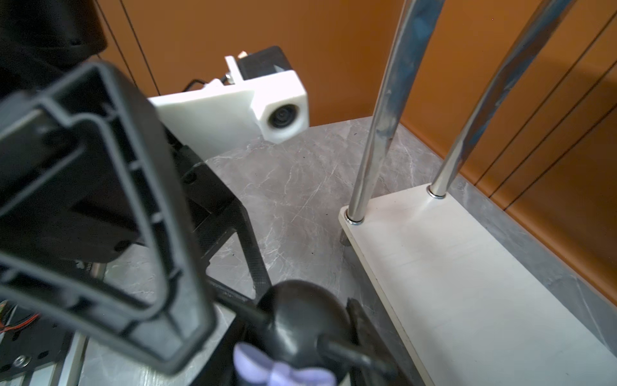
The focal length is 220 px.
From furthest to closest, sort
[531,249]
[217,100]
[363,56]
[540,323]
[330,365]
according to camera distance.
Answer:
[363,56] > [531,249] > [540,323] > [217,100] > [330,365]

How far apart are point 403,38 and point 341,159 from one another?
0.356 metres

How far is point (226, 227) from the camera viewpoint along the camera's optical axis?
0.506 ft

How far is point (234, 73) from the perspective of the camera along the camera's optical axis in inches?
4.79

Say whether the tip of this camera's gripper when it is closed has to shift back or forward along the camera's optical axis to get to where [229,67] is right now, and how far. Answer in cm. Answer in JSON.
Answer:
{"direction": "forward", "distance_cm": 3.0}

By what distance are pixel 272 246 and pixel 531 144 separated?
0.505m

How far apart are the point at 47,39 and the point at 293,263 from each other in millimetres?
321

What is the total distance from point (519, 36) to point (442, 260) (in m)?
0.248

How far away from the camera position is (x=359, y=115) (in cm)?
71.3

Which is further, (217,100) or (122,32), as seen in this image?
(122,32)

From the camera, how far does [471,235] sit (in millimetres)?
316

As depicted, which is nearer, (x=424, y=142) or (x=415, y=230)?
(x=415, y=230)

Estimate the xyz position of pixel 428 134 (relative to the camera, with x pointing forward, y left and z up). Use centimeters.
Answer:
(60.0, -35.4, 13.6)

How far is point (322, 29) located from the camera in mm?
505

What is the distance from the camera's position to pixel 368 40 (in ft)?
1.837

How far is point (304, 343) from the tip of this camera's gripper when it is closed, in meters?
0.032

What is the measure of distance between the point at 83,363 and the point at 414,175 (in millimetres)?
611

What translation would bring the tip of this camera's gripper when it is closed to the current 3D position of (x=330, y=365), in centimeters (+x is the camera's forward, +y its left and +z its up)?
(-3.1, -1.0, 0.2)

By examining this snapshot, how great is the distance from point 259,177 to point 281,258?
186 mm

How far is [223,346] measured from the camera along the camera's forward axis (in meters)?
0.065

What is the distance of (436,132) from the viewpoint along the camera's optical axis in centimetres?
57.5

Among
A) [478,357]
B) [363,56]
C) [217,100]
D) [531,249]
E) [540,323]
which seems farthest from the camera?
[363,56]

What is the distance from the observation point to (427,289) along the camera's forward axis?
0.859ft

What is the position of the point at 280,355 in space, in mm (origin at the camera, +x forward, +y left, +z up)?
(63, 6, -46)

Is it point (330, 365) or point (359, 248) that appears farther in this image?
point (359, 248)

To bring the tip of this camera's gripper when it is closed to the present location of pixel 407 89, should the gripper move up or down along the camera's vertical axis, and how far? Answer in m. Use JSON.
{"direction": "up", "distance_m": 0.135}

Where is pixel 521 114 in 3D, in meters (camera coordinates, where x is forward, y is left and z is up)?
(0.404, -0.412, 0.128)
